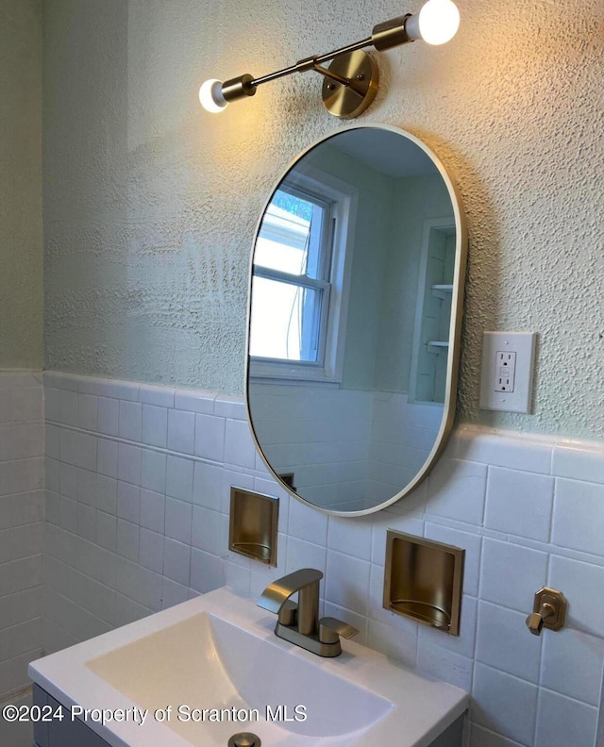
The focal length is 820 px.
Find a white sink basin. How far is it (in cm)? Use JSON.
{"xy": [244, 683], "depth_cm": 137.9}
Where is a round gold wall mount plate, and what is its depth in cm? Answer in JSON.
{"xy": [357, 87], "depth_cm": 134.9}
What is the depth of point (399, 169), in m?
1.300
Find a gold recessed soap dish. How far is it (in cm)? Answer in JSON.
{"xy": [424, 580], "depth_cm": 129.1}
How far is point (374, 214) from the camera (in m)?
1.333
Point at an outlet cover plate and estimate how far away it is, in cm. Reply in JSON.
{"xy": [520, 372], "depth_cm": 118.7}
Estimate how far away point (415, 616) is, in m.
1.282
